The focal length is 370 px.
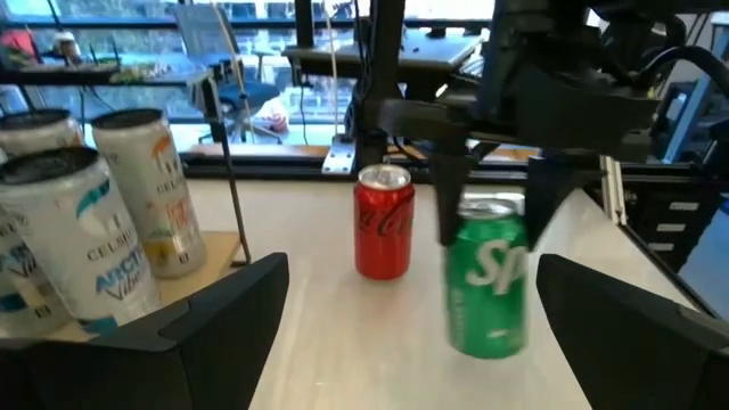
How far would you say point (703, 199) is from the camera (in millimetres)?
607

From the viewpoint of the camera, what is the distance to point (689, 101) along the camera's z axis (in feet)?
7.63

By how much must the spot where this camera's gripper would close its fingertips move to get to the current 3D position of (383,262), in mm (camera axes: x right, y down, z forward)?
(7, 41, 305)

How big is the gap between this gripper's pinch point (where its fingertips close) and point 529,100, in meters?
0.16

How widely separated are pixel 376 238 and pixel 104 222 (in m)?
0.24

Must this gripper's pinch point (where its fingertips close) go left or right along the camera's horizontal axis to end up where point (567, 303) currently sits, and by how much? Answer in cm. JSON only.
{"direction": "right", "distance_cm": 3.8}

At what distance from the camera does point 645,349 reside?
2.60 inches

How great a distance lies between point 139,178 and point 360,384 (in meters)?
0.26

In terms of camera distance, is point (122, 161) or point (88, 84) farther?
point (88, 84)

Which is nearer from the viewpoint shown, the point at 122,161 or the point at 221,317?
the point at 221,317

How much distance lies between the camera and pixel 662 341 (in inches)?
2.45

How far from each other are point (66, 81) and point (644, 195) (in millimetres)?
2242

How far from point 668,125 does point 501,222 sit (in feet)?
9.91

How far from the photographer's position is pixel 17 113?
30.6 cm

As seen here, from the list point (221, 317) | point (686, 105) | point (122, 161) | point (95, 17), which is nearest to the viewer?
point (221, 317)

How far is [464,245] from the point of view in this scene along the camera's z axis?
0.841 feet

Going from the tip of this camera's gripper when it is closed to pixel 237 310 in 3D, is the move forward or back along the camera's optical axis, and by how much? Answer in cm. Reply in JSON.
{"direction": "back", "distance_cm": 3.1}

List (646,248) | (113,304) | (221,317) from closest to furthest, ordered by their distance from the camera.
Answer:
(221,317) → (113,304) → (646,248)

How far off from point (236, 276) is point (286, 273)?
23 millimetres

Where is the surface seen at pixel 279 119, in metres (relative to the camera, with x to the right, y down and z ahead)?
(-0.736, -0.748, 3.077)

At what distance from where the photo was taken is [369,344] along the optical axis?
0.35 m

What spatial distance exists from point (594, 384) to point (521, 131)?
0.17 meters

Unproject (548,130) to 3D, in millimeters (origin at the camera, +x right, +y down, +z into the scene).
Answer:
(99, -43, 201)

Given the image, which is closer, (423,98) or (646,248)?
(646,248)

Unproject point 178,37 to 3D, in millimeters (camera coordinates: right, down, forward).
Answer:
(-1516, -1373, 2922)

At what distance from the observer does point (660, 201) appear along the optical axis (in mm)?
611

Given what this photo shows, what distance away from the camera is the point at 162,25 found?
289.4 centimetres
